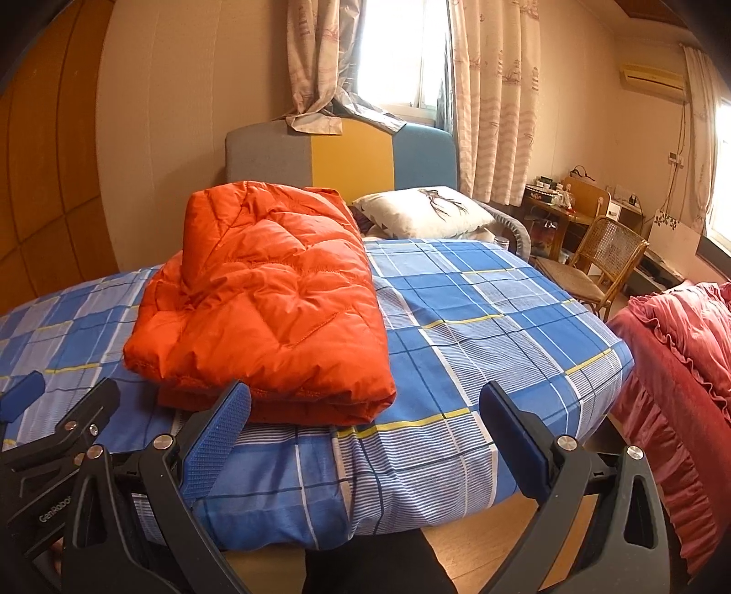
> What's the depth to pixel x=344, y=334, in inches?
Roughly 8.6 in.
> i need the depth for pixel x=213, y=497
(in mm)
Roughly 170 mm.
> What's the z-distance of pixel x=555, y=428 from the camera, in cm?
Roughly 25.9 cm.
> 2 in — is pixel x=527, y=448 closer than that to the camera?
No.
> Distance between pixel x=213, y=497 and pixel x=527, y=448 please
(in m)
Roughly 0.236 m.
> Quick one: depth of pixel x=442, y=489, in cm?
Roughly 20.7 cm.
